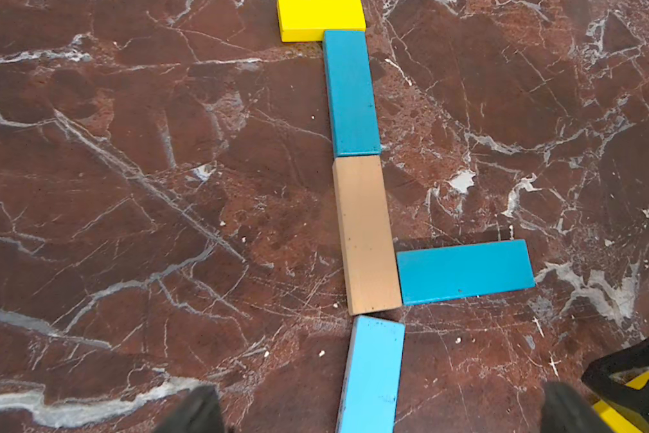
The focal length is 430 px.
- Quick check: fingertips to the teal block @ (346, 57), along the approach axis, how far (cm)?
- 23.9 cm
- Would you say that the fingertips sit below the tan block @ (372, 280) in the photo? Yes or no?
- Yes
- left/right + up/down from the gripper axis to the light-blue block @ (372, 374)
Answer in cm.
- 0.4 cm to the left, 11.7 cm down
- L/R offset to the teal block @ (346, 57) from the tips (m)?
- 0.023 m to the left
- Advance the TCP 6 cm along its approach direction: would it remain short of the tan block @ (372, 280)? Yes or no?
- Yes
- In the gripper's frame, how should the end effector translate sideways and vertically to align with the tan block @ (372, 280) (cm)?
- 0.4 cm to the left, 8.6 cm down
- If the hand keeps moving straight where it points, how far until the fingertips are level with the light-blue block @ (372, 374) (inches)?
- 4.0 in
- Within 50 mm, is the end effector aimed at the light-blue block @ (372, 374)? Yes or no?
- No
